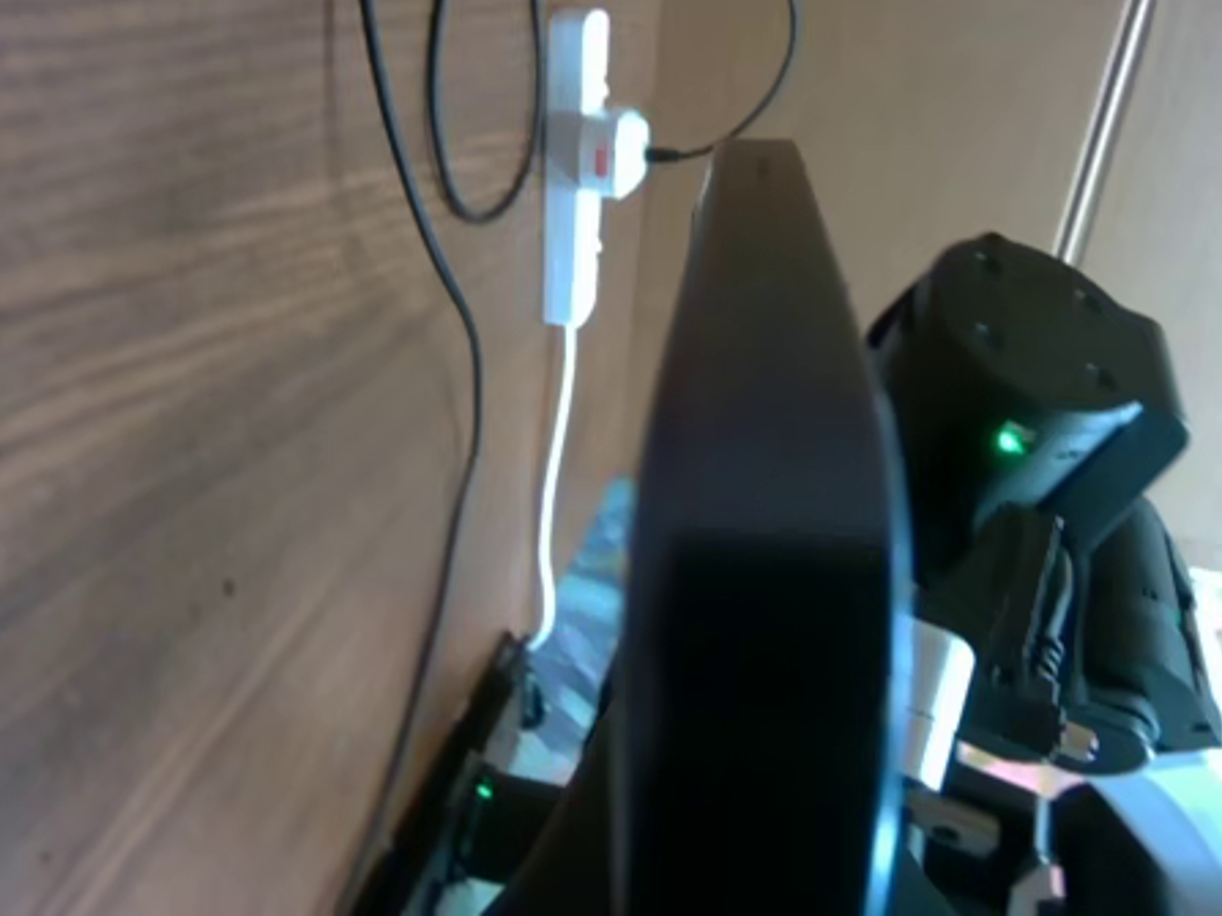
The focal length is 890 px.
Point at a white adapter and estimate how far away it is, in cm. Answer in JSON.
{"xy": [594, 138], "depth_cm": 55.0}
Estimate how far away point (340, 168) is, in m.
0.326
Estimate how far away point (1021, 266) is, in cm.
21.8
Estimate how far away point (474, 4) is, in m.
0.422
